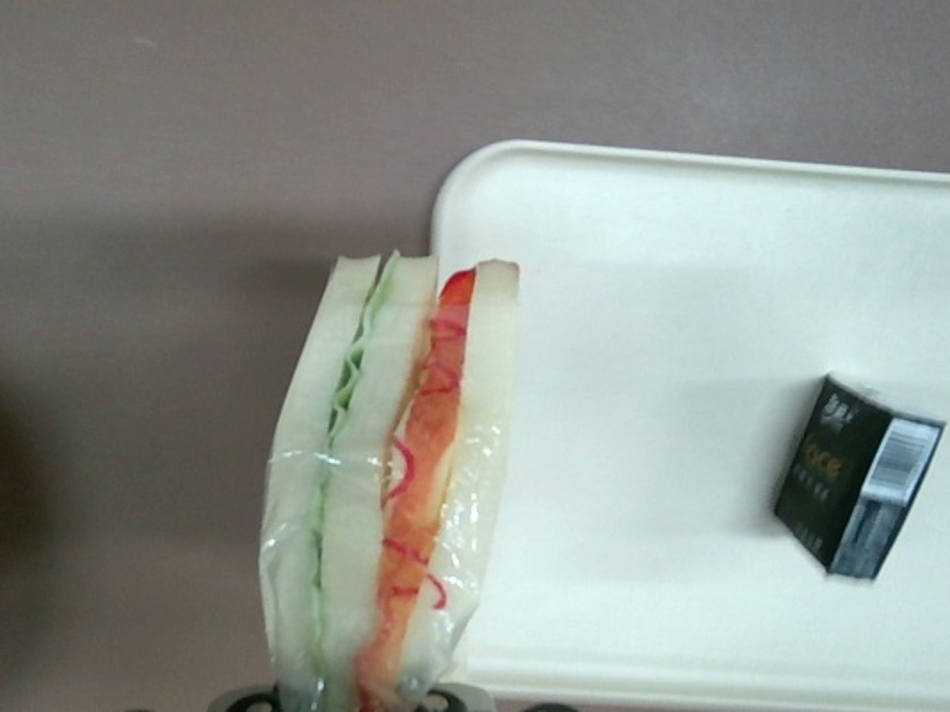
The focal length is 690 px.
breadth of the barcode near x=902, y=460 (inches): 0.8
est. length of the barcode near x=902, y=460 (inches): 1.3
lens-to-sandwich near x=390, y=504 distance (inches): 4.9
